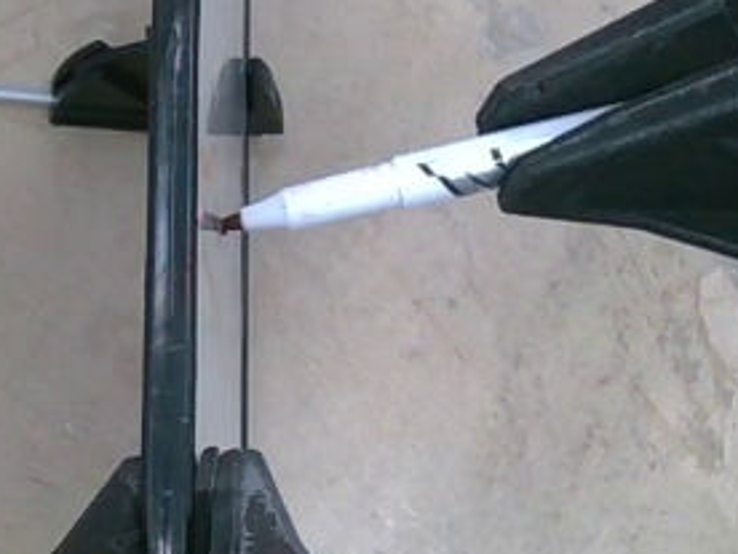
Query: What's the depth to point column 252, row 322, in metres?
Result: The estimated depth of point column 252, row 322 from the camera is 0.362 metres.
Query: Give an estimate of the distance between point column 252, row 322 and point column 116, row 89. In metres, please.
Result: In the real scene, point column 252, row 322 and point column 116, row 89 are separated by 0.085 metres, point to point.
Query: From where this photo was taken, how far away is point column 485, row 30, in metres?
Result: From where the picture was taken, point column 485, row 30 is about 0.436 metres away.
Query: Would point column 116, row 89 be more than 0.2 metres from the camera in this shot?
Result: yep
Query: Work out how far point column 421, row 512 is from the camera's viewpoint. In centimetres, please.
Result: In this image, the depth of point column 421, row 512 is roughly 36.8 centimetres.
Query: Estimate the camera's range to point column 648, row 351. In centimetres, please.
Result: In this image, the depth of point column 648, row 351 is roughly 42.5 centimetres.
